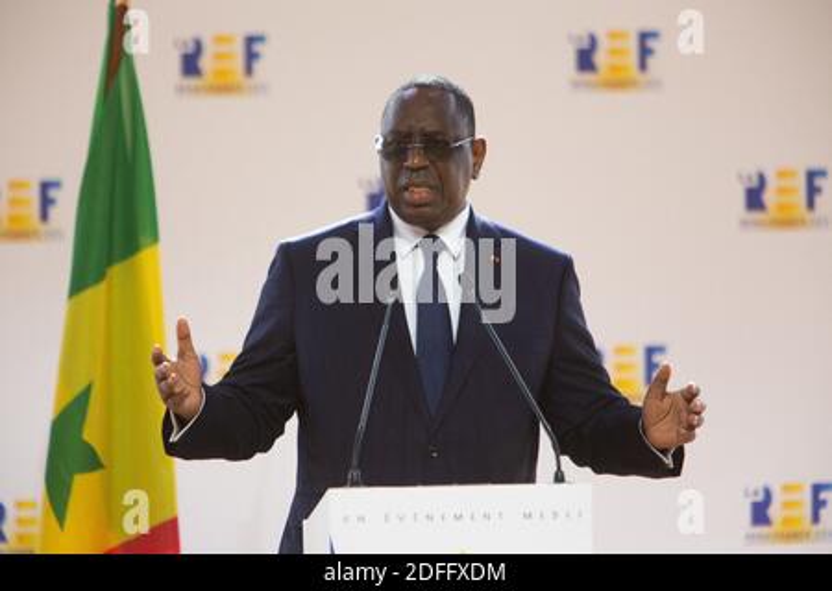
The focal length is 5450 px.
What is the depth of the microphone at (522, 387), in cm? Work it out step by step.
Opposite edges: (475, 296), (561, 483)
True size across the line of sight ≈ 31.5 cm
Size in the image = √((561 - 475)² + (483 - 296)²) = 206 px
Distance = focal length × true size / size in the image = 5450 × 31.5 / 206 = 833.4 cm
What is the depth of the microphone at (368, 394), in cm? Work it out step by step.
Opposite edges: (388, 302), (353, 487)
True size across the line of sight ≈ 28.0 cm
Size in the image = √((388 - 353)² + (487 - 302)²) = 188 px
Distance = focal length × true size / size in the image = 5450 × 28.0 / 188 = 811.7 cm
